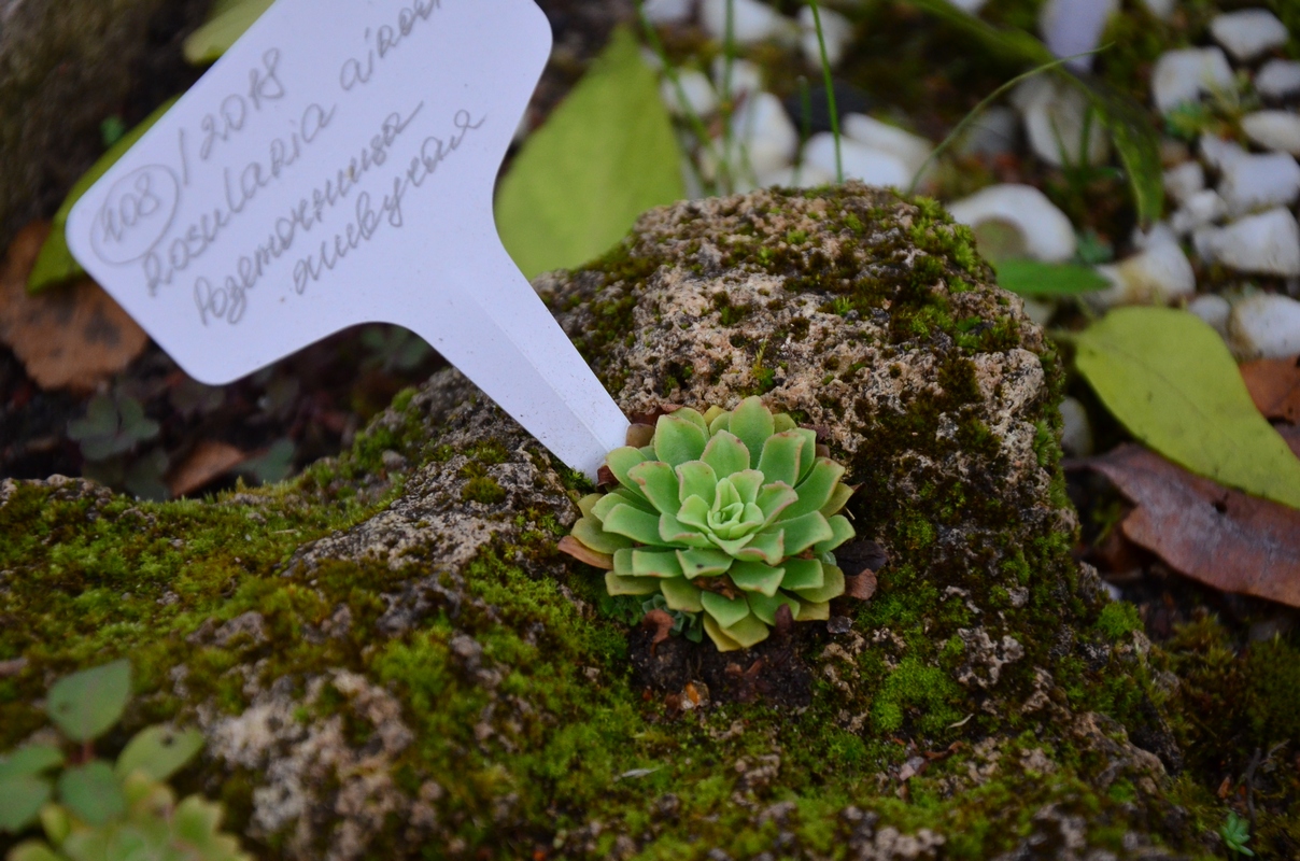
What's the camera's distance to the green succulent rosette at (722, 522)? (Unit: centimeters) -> I'd estimate 17.4 centimeters.
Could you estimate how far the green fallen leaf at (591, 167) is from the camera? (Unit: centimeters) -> Roughly 26.3 centimeters from the viewpoint.
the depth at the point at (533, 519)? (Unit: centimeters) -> Its depth is about 18.3 centimeters.
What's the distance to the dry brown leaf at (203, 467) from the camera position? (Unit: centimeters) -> The dry brown leaf at (203, 467) sits about 24.3 centimeters away.
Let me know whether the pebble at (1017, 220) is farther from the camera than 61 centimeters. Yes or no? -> no
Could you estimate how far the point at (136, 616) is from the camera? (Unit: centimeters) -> I'd estimate 17.7 centimeters.
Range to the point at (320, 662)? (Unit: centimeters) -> Roughly 16.2 centimeters from the viewpoint.
